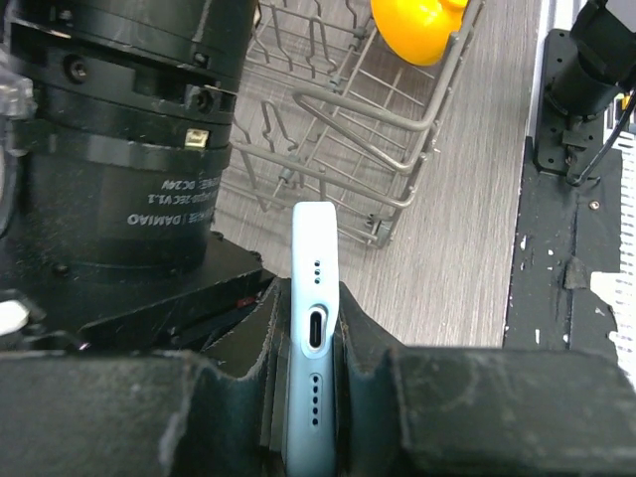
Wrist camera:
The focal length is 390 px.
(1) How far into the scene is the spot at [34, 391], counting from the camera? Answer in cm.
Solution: 3.2 centimetres
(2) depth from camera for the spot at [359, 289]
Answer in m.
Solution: 0.392 metres
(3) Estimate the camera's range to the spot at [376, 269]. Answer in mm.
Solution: 398 millimetres
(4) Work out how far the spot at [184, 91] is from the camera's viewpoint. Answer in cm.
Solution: 9.3 centimetres
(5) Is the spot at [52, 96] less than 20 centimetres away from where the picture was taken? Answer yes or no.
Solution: yes
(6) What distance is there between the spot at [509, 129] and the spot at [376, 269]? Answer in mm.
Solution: 230 millimetres
